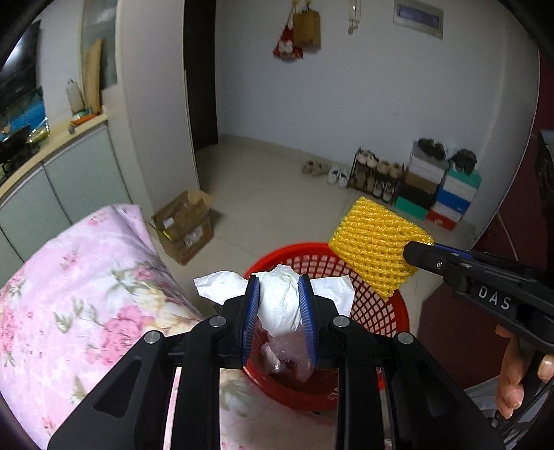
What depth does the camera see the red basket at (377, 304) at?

9.9 in

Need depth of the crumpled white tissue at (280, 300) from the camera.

4.2 in

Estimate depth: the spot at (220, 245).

44.9 in

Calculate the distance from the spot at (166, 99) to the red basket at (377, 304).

39.2 in

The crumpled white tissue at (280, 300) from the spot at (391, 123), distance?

68.2 in

